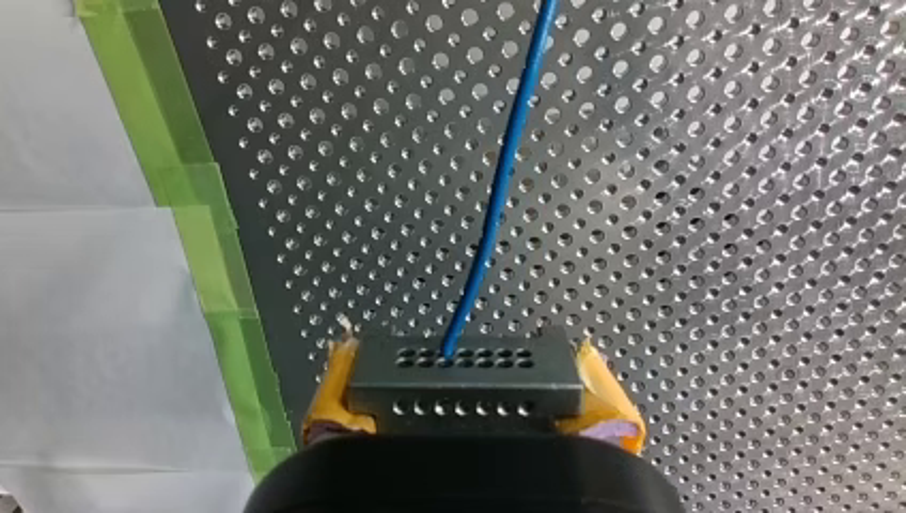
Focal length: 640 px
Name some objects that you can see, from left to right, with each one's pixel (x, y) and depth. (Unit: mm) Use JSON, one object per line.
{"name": "white paper sheet", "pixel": [63, 137], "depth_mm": 413}
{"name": "white paper sheet", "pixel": [114, 398], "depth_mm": 520}
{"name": "green tape", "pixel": [131, 41], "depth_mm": 380}

